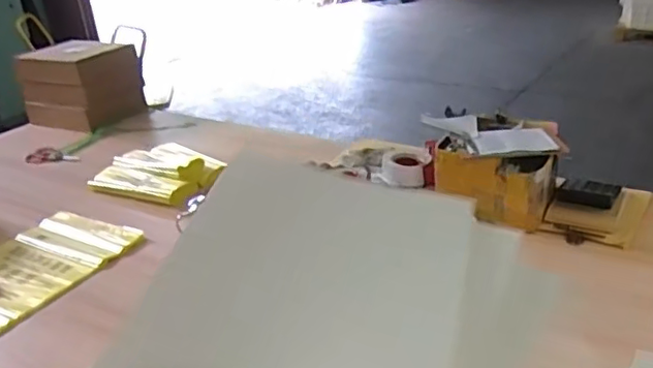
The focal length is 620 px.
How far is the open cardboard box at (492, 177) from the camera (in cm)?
140.3
